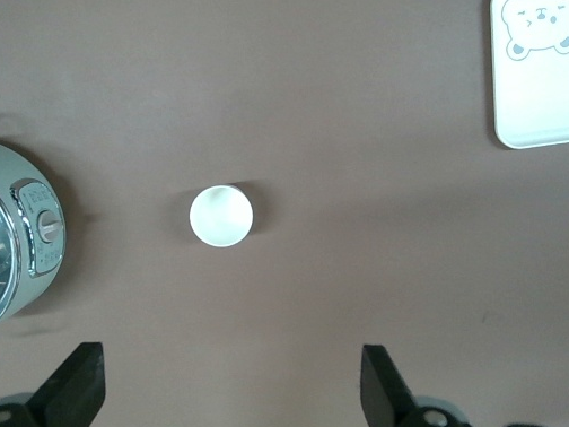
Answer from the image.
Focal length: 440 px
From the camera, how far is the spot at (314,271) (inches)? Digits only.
25
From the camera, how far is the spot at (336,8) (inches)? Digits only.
22
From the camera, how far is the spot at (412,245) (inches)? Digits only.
25
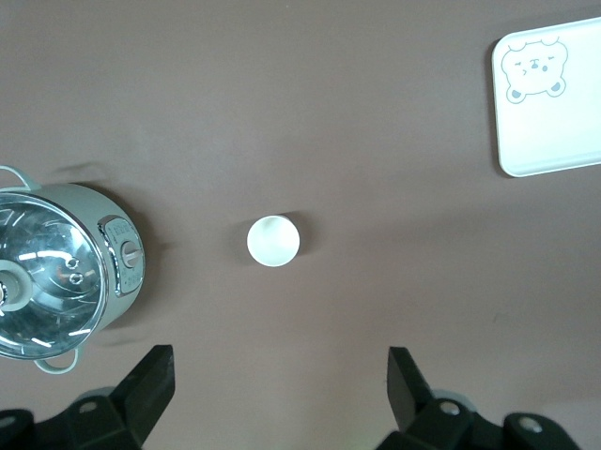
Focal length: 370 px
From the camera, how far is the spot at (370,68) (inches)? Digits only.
23
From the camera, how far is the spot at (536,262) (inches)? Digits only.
25
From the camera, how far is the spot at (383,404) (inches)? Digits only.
26
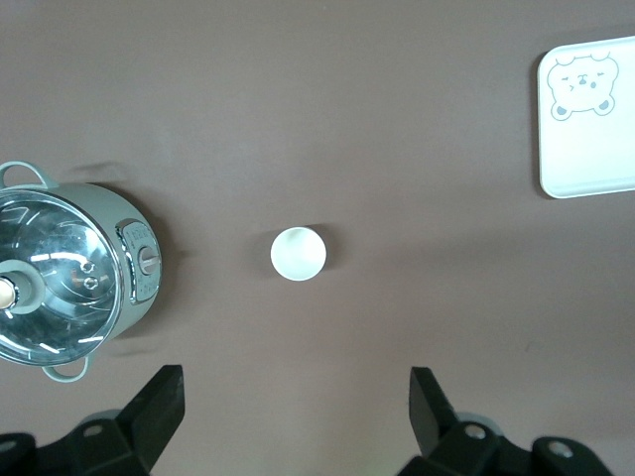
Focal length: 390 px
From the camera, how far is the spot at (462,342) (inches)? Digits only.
25
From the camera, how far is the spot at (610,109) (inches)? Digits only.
23
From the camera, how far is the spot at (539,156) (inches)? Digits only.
23
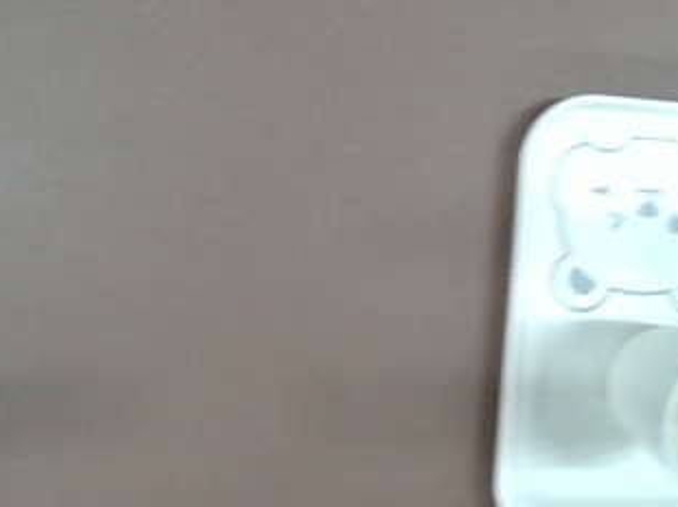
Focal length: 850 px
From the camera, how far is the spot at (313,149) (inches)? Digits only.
16
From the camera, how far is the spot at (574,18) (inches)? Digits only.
16
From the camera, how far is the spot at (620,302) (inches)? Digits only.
16
